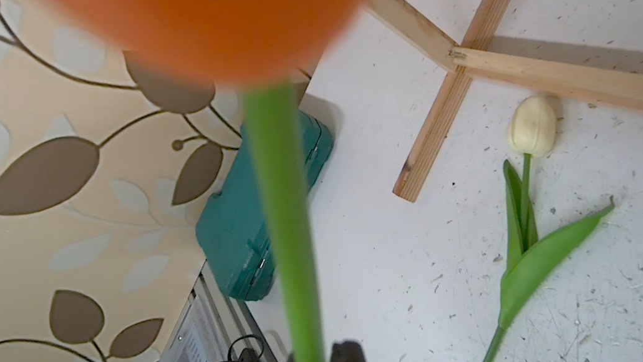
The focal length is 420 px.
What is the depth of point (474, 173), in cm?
37.4
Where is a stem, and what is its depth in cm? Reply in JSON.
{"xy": [501, 329], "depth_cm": 30.7}
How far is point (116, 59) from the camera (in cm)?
56.2
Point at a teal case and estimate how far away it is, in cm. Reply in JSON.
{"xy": [231, 228], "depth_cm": 58.1}
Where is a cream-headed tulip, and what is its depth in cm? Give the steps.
Position in the image: (534, 122)
Opposite edges: (530, 154), (534, 96)
Apparent size = √((534 - 530)² + (154 - 96)²) = 58 px
Physical size ≈ 4.2 cm
Depth = focal length × physical size / apparent size = 420 × 4.2 / 58 = 30.4 cm
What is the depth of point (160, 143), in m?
0.623
